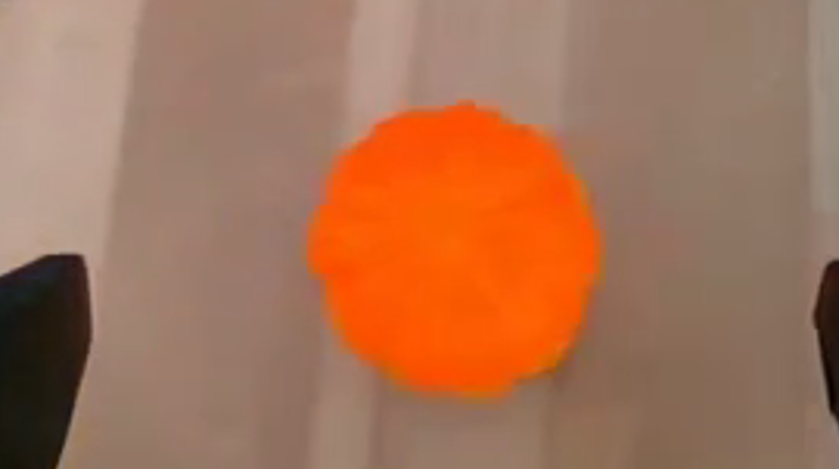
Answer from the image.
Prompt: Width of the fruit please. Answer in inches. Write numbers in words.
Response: two inches

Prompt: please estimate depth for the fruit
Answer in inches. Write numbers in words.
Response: six inches

